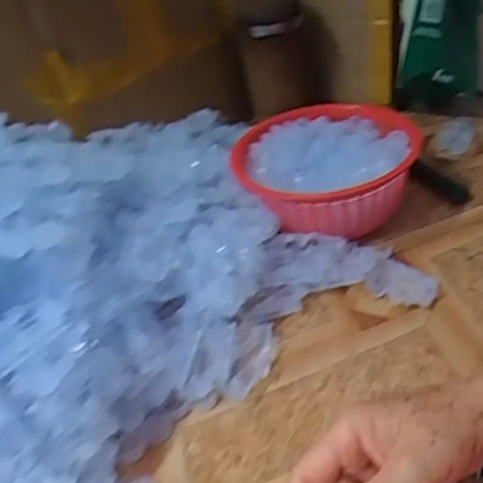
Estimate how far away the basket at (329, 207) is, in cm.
57.3
